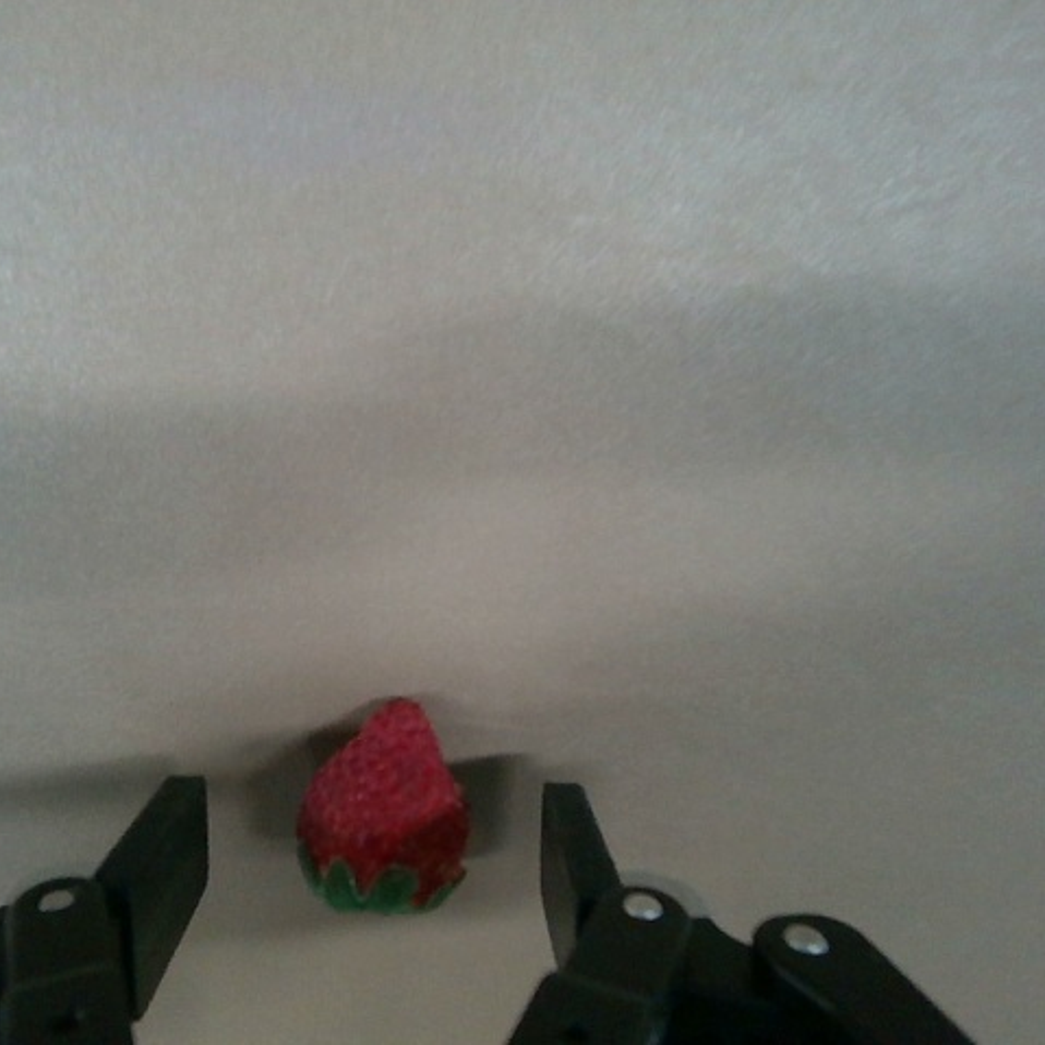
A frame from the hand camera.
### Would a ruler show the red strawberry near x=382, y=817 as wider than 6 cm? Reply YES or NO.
NO

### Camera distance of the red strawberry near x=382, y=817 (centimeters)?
Approx. 14.1 cm

